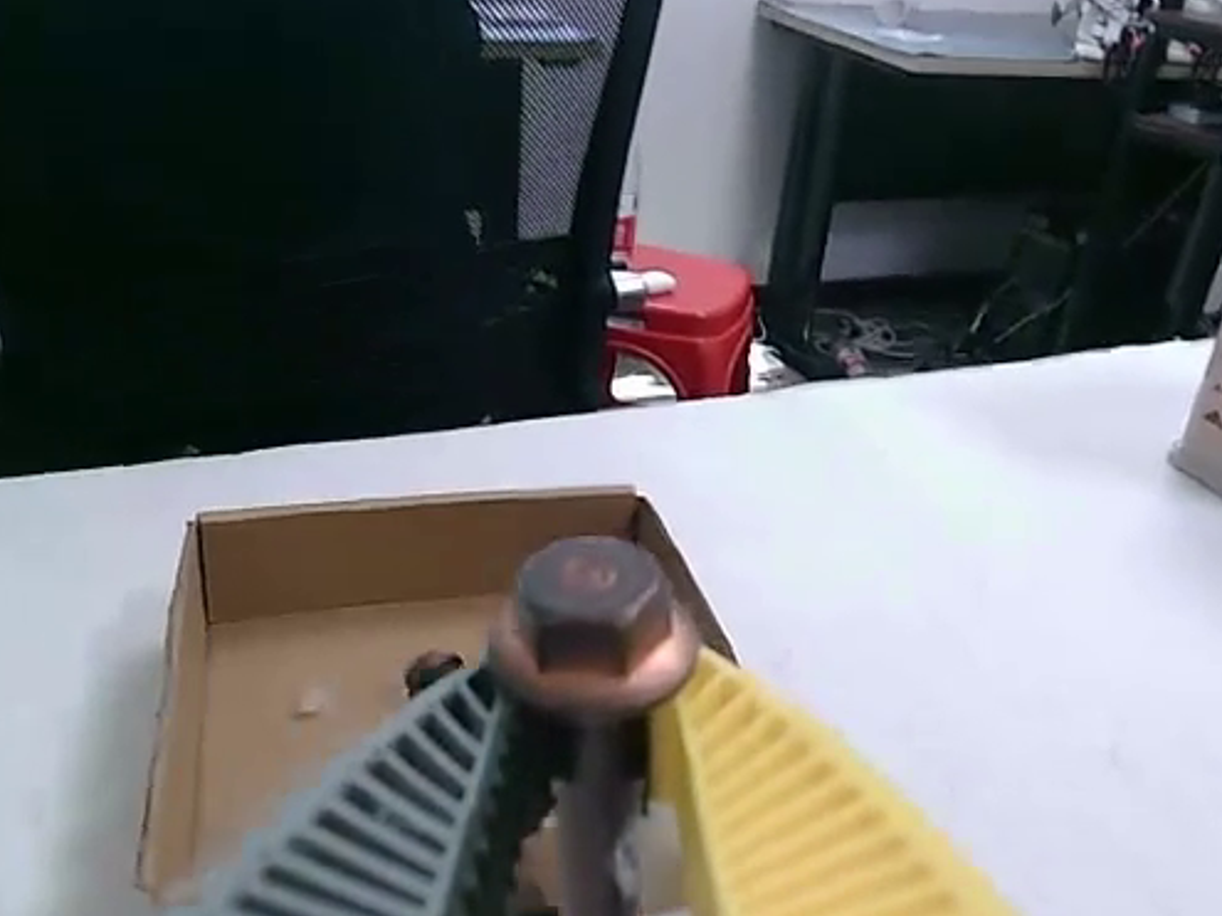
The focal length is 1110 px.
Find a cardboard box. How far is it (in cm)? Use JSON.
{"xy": [304, 606], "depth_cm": 40.1}
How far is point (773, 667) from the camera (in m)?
0.415
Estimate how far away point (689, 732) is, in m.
0.105
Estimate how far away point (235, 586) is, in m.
0.387
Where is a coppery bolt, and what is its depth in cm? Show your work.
Location: (596, 603)
Endpoints: (517, 606), (672, 606)
Span in pixels = 672 − 517 = 155 px
Actual span ≈ 1.6 cm
Distance = focal length × actual span / span in pixels = 1110 × 1.6 / 155 = 11.5 cm
